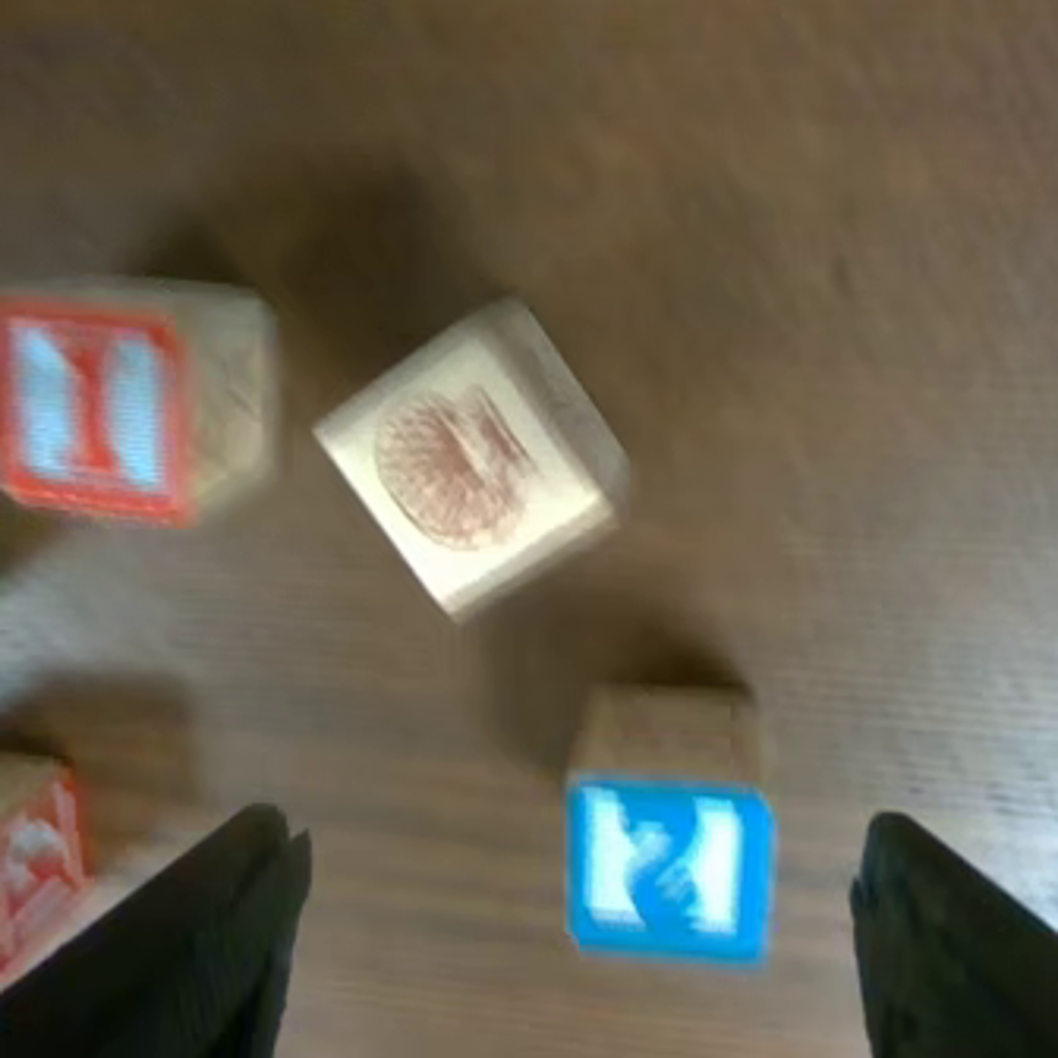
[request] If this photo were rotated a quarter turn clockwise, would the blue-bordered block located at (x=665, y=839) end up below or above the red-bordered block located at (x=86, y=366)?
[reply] Below
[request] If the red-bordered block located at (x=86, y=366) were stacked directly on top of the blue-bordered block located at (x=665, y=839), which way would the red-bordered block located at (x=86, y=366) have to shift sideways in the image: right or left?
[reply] Right
